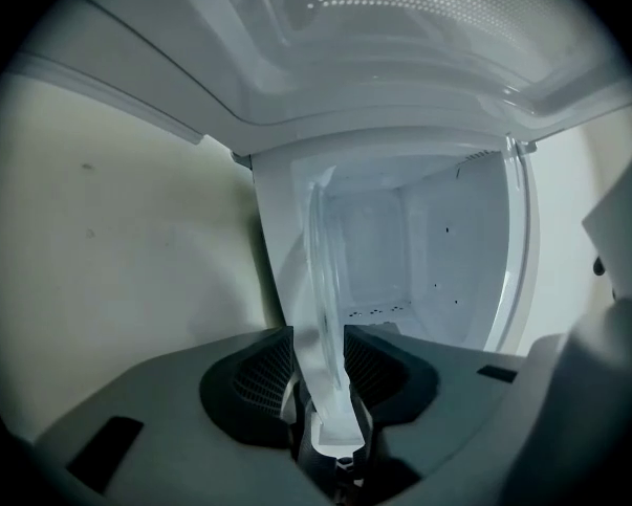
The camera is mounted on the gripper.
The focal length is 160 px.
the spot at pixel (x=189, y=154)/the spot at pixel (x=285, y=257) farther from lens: the spot at pixel (x=285, y=257)
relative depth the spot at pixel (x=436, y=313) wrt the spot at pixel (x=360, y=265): -11.5 cm
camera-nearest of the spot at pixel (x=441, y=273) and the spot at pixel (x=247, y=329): the spot at pixel (x=247, y=329)
